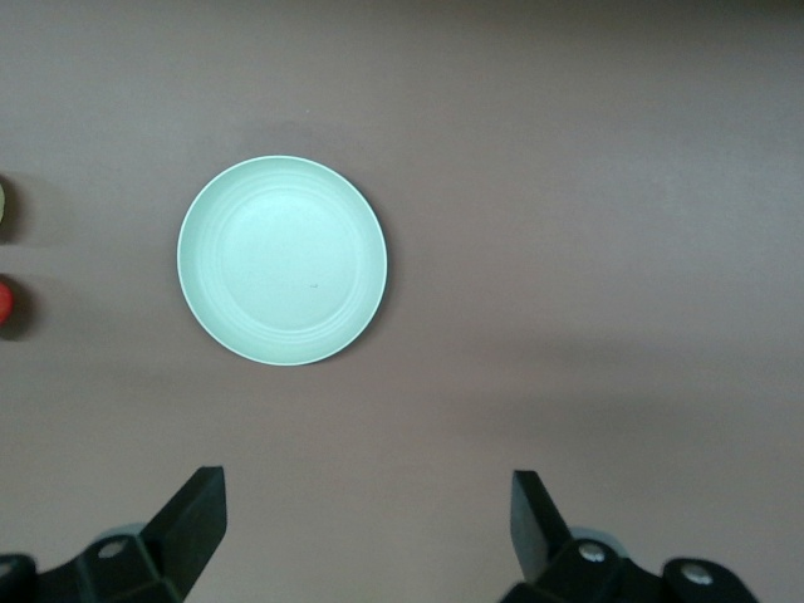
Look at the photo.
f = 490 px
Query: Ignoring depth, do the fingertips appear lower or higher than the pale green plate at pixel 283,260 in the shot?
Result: Lower
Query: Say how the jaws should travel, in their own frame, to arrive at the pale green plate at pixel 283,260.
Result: 12.2 cm left / 6.3 cm up / 39.0 cm forward
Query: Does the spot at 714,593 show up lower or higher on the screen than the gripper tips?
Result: Lower
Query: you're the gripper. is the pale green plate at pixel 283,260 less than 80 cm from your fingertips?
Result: Yes
